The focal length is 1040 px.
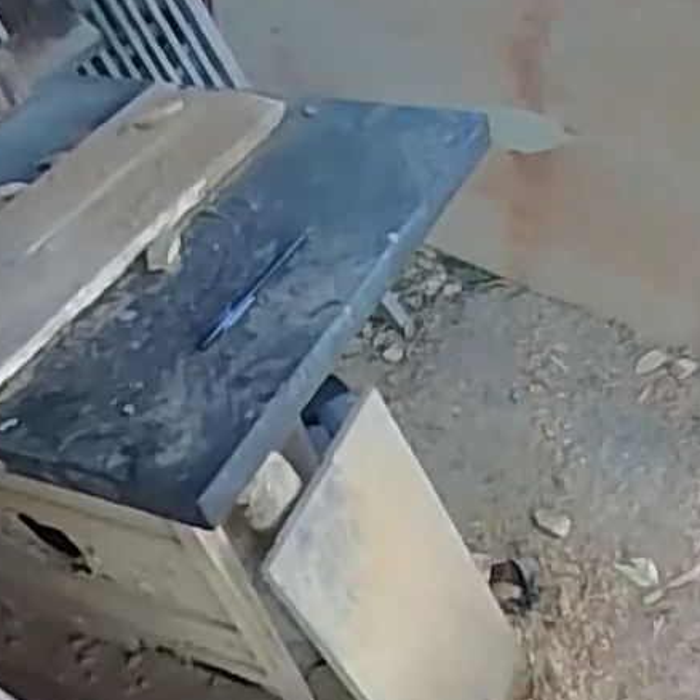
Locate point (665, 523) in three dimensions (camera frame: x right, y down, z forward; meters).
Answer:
(0.522, 0.288, 1.654)

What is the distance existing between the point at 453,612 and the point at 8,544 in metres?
0.621

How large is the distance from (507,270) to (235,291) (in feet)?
4.740

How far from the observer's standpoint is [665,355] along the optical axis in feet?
6.336

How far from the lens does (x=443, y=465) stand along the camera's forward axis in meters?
1.906

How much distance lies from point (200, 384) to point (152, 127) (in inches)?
16.72

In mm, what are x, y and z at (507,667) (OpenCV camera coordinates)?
(226, 455, 1457)

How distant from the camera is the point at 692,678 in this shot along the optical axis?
1.442 meters

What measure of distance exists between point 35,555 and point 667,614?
907 millimetres

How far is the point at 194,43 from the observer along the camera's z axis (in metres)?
2.606

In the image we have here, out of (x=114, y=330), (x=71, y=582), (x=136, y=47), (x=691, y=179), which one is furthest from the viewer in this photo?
(x=136, y=47)

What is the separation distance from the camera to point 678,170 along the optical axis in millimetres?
1926

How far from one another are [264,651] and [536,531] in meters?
0.588

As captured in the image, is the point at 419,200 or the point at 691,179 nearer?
the point at 419,200

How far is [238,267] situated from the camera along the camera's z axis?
36.56 inches

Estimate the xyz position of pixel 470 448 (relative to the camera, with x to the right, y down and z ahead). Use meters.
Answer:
(0.226, 0.183, 1.908)

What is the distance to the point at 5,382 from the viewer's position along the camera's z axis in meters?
0.875

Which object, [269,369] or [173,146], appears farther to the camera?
[173,146]

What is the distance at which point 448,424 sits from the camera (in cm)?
198.4

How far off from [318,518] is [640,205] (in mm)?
1162

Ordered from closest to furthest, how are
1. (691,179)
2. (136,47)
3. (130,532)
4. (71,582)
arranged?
(130,532)
(71,582)
(691,179)
(136,47)

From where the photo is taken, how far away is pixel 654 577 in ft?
5.155
